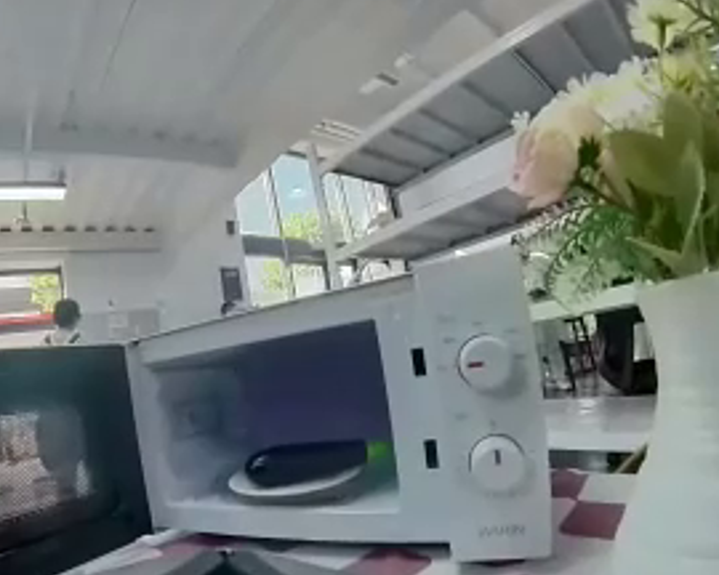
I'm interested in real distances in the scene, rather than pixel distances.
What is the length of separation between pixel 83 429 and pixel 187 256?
4.615 meters

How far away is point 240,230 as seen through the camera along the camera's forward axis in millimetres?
4978

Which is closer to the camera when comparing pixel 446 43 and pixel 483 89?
pixel 483 89

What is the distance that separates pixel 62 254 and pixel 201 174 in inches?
69.85

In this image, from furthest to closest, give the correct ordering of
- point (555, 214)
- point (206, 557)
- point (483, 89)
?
point (483, 89), point (555, 214), point (206, 557)

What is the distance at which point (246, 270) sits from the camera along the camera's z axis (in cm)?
490.7

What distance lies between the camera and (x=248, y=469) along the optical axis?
398mm

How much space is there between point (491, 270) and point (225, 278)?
4752 millimetres

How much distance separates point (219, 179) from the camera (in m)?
3.536

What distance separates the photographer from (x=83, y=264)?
367.9cm

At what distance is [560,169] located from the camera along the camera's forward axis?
18.0 centimetres

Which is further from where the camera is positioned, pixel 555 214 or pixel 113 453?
pixel 113 453

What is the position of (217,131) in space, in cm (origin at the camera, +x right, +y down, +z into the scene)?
(-108.3, -129.6, 308.3)

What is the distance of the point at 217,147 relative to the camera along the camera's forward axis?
3.268 metres

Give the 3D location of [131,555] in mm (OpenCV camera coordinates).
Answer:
(-242, 302, 338)

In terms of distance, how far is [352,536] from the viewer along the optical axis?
33.8 centimetres

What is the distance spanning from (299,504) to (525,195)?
34.2cm

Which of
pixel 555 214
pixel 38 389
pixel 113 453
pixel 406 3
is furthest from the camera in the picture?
pixel 406 3

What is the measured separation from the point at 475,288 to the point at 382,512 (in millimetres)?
209

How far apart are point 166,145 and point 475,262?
324.7cm

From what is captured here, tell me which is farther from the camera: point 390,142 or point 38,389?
point 390,142

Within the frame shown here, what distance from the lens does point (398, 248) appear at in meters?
1.952

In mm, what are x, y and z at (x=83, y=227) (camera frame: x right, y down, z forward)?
(-2978, -780, 3796)
